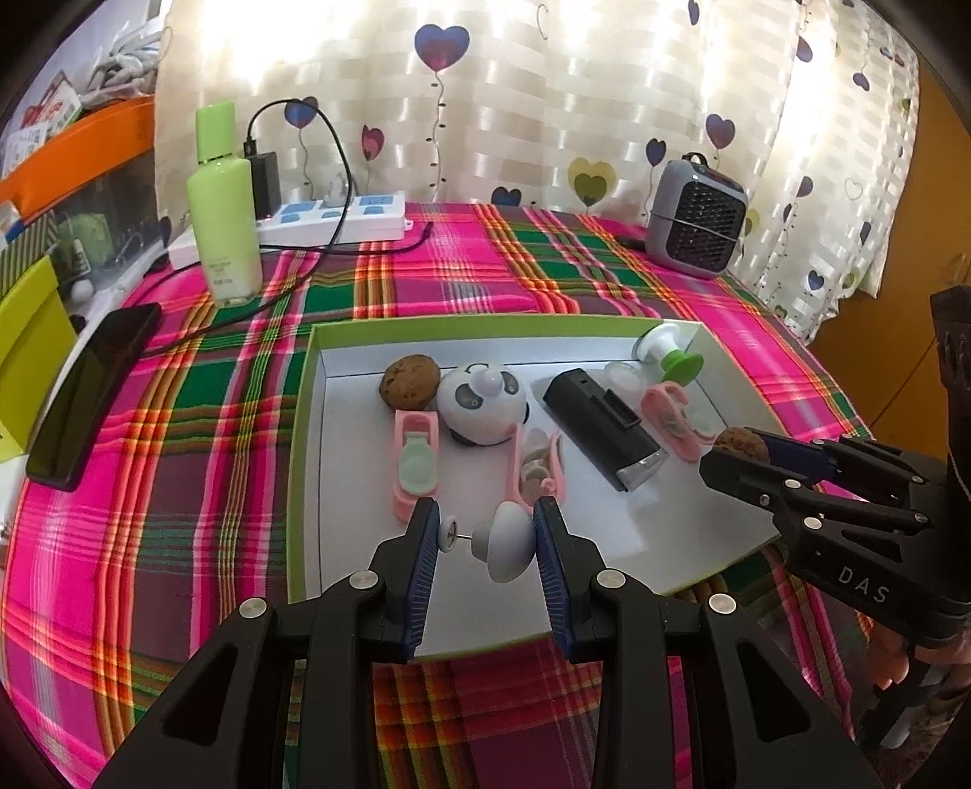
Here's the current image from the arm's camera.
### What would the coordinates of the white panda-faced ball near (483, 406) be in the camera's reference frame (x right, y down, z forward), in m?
(0.000, -0.003, 0.165)

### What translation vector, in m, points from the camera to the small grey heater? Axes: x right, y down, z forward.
(0.228, -0.217, 0.308)

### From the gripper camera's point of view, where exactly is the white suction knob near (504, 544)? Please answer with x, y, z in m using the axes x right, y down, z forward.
(0.005, 0.038, 0.104)

